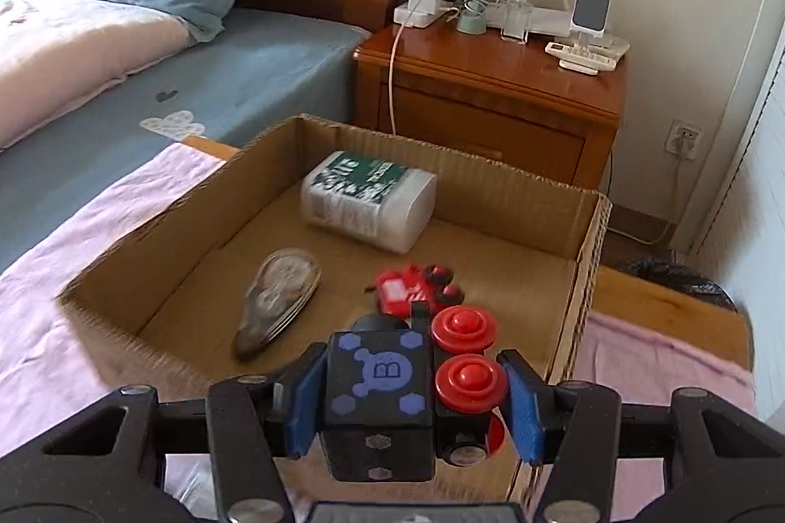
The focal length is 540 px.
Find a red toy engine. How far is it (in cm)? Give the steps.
Pixel: (398, 287)
Edge pixels: (377, 297), (455, 284)
Size in the image = sqrt((455 - 377)**2 + (297 - 284)**2) = 79 px
Physical size ~ 4.7 cm
Depth = focal length * physical size / size in the image = 540 * 4.7 / 79 = 32.1 cm
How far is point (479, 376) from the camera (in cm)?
12.1
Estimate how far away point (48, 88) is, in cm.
64.0
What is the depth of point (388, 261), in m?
0.375
